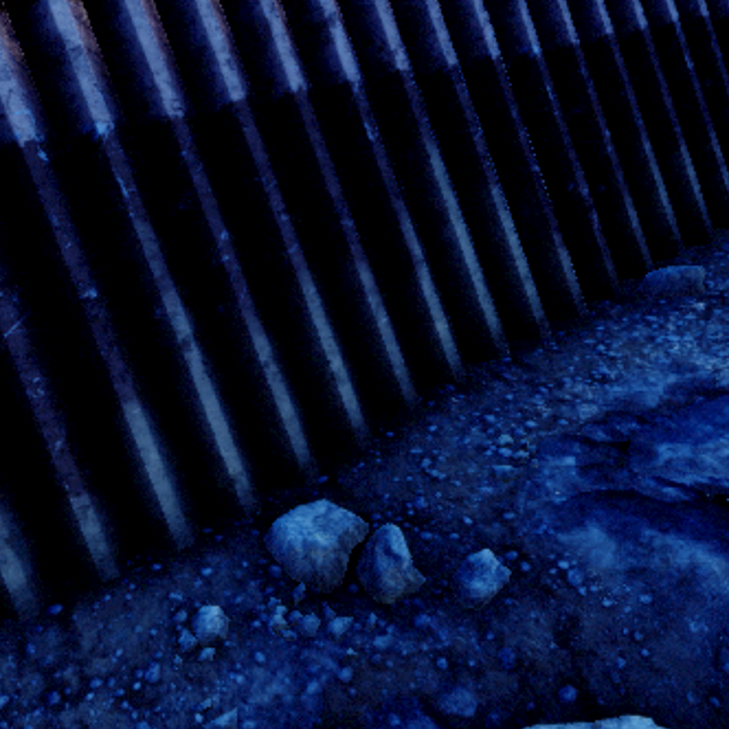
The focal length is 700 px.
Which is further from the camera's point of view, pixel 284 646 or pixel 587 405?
pixel 587 405

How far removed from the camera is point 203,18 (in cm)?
508

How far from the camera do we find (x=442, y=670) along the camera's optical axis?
356 centimetres

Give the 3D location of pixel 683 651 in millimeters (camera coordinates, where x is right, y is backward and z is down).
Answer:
(1510, -3359, 1371)

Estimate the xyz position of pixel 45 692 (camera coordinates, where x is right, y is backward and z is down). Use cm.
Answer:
(-171, -357, 176)

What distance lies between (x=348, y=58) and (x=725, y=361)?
366 centimetres

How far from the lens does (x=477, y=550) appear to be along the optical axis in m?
4.17

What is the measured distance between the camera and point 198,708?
3446 mm

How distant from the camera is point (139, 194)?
184 inches

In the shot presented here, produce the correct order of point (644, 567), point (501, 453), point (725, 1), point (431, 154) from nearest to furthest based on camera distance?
1. point (644, 567)
2. point (501, 453)
3. point (431, 154)
4. point (725, 1)

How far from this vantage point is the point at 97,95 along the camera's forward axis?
4.64 metres

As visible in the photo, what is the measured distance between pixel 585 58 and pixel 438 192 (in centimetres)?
247

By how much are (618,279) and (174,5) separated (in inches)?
173

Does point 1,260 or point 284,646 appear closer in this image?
point 284,646

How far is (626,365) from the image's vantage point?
555cm

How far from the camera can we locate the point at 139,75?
4858 millimetres

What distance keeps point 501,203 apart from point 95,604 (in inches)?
176

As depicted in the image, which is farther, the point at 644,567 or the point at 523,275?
the point at 523,275

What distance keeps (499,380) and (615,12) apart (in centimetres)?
423

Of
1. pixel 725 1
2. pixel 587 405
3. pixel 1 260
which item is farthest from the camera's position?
pixel 725 1

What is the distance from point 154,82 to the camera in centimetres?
484

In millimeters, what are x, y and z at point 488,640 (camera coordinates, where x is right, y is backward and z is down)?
(643, -3652, 1455)

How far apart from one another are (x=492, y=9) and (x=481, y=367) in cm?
330
